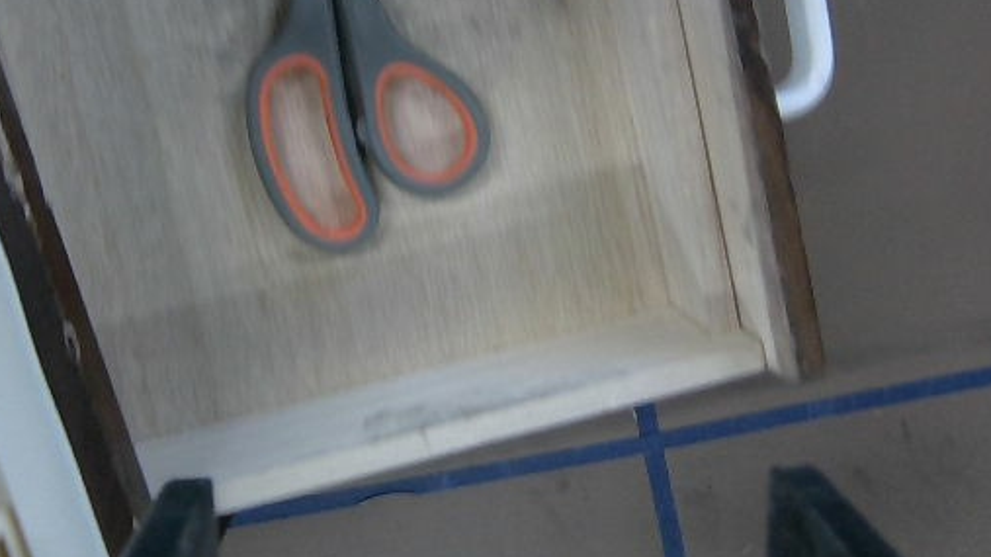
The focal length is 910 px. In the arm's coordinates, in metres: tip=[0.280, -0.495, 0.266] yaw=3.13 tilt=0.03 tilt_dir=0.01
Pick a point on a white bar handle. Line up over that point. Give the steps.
White bar handle: pixel (808, 81)
Where the gripper would land: (468, 281)
Error right in the picture ≈ 0.107 m
Error up in the picture ≈ 0.067 m
Picture right, in the arm's axes = (cos(yaw), sin(yaw)) = (cos(3.13), sin(3.13)) = (-1.000, 0.012)
Picture up, in the arm's axes = (-sin(yaw), cos(yaw)) = (-0.012, -1.000)
Move = error right × picture right + error up × picture up = 0.107 × (-1.000, 0.012) + 0.067 × (-0.012, -1.000) = (-0.108, -0.066) m
New position = tip + move = (0.280, -0.495) + (-0.108, -0.066) = (0.172, -0.561) m
Length of the move = √((-0.108)² + (-0.066)²) = 0.127 m
Lined up before moving (within 0.02 m)? 0.127 ≥ 0.02, so no
